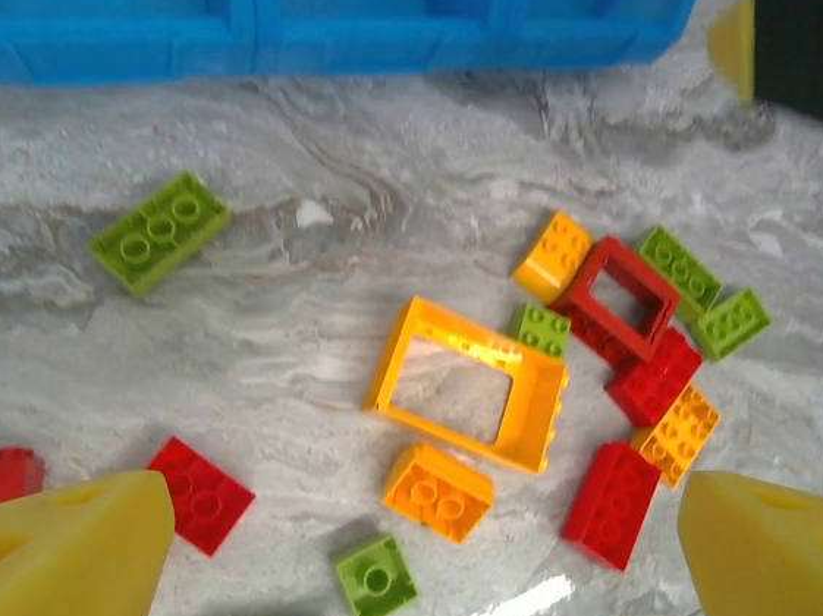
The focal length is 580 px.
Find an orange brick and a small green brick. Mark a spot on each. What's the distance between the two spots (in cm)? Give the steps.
Orange brick: at (439, 492), depth ≈ 29.2 cm
Small green brick: at (376, 580), depth ≈ 27.6 cm
Offset across the image ≈ 4.9 cm
Depth offset = 29.2 - 27.6 = 1.6 cm
Straight-line distance = sqrt(offset across the image^2 + depth offset^2) = sqrt(4.9^2 + 1.6^2) = 5.2 cm
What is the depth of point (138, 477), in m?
0.086
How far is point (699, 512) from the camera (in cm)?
8.7
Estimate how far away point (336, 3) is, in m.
0.392
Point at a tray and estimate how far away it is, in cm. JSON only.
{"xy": [323, 37], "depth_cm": 31.6}
